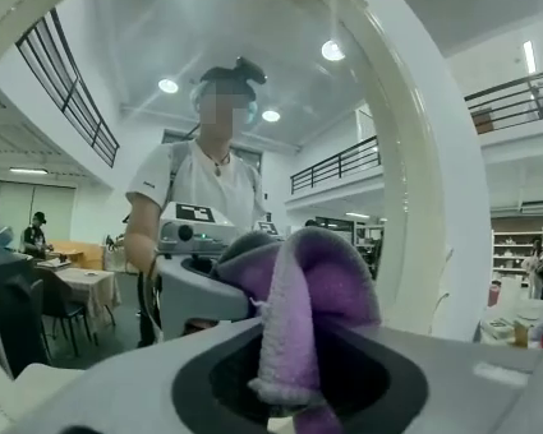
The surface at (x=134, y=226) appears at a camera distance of 41 cm.
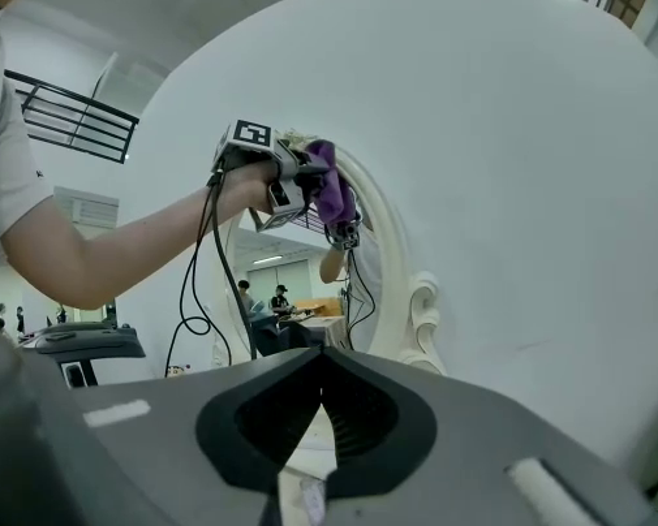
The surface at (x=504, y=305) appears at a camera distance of 26 cm.
